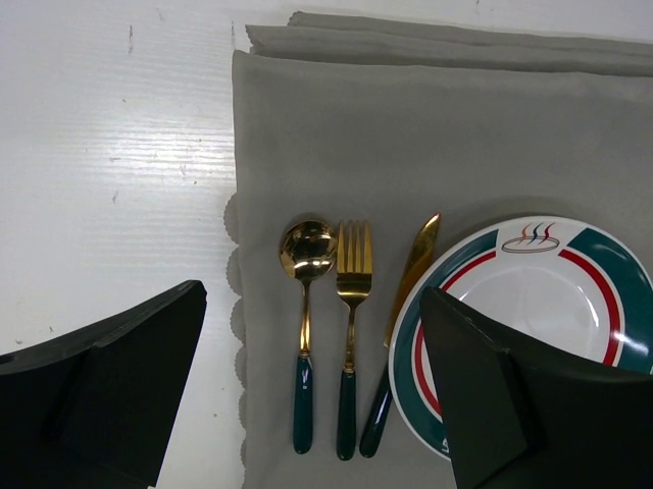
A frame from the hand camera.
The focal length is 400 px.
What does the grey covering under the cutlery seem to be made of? It seems to be made of fabric.
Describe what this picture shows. A robot gripper's dark fingers reach over a white surface with a grey cloth, on which lie a gold spoon, fork and knife with dark green handles and a white plate with a green and red rim.
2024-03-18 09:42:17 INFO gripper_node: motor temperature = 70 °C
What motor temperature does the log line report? The log line reports a motor temperature of 70 °C.
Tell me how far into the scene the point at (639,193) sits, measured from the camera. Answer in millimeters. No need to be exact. About 283 mm.
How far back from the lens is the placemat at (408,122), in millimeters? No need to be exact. About 252 mm.
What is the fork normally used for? Picking up food to eat
